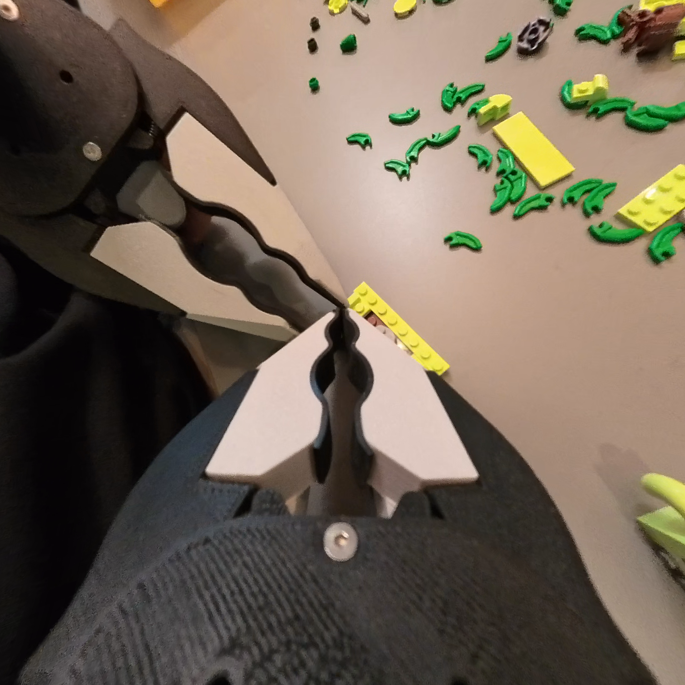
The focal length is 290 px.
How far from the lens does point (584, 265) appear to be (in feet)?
0.441

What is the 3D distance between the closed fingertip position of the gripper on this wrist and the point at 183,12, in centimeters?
40.2

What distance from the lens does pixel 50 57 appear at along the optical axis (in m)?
0.095

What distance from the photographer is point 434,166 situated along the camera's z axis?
17.1 cm

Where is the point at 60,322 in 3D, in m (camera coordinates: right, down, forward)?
(-0.148, -0.010, 0.151)

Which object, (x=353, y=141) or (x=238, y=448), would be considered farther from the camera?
(x=353, y=141)

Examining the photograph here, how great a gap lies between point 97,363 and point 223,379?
0.210 feet

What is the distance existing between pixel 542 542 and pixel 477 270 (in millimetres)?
125

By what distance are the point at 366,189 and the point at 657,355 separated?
0.543ft

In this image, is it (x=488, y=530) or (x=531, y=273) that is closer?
(x=488, y=530)

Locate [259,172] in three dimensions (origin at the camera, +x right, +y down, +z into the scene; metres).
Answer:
(-0.035, -0.072, 0.121)

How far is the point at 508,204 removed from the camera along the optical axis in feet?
0.499

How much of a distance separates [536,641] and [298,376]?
7.4 centimetres

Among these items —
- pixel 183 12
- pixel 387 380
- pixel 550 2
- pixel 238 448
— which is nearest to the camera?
pixel 238 448

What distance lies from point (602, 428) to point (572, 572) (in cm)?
9.6

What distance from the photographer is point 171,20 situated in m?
0.306

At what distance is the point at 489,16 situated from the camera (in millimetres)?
184

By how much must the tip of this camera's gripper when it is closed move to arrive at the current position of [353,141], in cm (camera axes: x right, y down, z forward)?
(0.7, -11.9, 3.9)

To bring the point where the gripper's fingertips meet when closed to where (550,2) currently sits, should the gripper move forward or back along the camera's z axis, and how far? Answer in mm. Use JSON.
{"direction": "forward", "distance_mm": 20}

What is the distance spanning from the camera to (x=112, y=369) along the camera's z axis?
160 millimetres

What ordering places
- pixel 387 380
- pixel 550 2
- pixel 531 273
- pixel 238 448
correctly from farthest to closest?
pixel 550 2, pixel 531 273, pixel 387 380, pixel 238 448

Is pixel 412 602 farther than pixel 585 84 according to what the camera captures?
No

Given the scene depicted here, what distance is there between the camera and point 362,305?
155 millimetres

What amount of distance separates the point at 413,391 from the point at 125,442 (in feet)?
0.490

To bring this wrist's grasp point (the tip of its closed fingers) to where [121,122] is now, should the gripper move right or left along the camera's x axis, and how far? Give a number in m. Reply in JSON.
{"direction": "left", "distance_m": 0.080}

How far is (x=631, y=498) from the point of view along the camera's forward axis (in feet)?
0.362

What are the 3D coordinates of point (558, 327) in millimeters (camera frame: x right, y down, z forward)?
(99, -7, 132)
